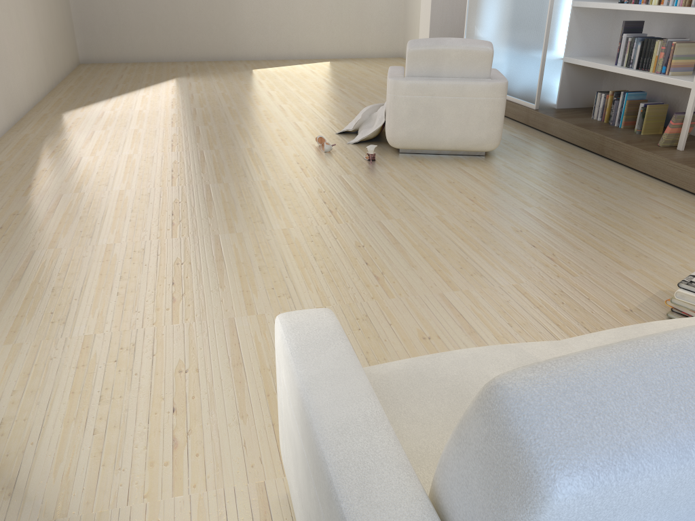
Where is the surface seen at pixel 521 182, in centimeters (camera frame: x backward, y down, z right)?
(-409, -53, 118)

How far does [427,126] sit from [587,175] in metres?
1.20

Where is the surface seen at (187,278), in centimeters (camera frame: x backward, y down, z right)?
(-273, 8, -72)

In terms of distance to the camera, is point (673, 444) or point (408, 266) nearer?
point (673, 444)

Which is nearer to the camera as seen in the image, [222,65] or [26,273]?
[26,273]

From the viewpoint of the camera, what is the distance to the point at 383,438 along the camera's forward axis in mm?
956

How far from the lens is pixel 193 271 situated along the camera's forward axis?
279cm

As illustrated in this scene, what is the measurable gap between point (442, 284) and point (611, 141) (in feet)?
8.78

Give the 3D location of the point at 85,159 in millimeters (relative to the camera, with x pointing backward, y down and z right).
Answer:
(-4509, -760, -1965)

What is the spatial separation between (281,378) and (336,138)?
13.3ft

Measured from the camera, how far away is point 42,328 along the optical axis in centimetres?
233

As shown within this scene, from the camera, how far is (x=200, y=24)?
32.0 feet

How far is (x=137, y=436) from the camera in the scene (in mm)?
1784

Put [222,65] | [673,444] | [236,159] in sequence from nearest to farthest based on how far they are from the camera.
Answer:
[673,444] → [236,159] → [222,65]

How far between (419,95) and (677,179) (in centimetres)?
185

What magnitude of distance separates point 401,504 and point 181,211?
295 cm

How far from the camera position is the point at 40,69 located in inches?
267

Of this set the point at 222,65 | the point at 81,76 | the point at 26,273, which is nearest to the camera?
the point at 26,273

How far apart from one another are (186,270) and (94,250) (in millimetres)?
553

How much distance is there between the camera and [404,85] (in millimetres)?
4435

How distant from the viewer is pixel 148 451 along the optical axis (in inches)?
68.0

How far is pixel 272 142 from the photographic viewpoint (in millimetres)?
5023

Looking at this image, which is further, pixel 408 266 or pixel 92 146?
pixel 92 146
